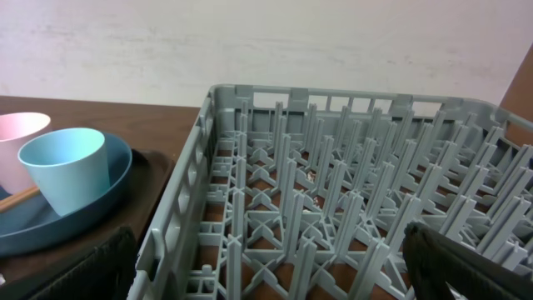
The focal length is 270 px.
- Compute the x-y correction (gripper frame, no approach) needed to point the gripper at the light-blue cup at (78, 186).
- Left by 7.6 inches and down by 3.1 inches.
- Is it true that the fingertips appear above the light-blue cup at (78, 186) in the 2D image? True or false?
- False.
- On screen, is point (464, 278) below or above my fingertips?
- Below.
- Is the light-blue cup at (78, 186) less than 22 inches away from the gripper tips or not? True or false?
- True.
